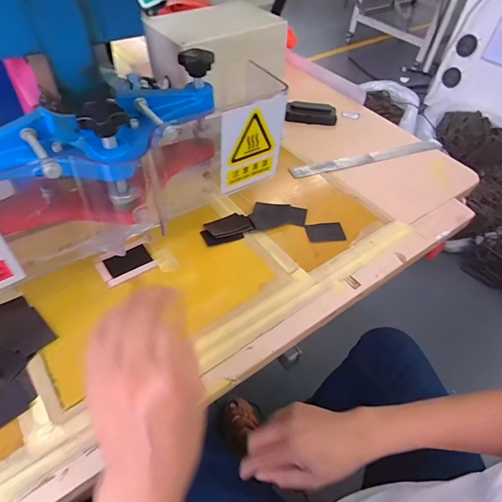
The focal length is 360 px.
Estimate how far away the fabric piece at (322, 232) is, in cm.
52.6
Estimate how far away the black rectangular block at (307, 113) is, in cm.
72.9
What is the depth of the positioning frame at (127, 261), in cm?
45.9
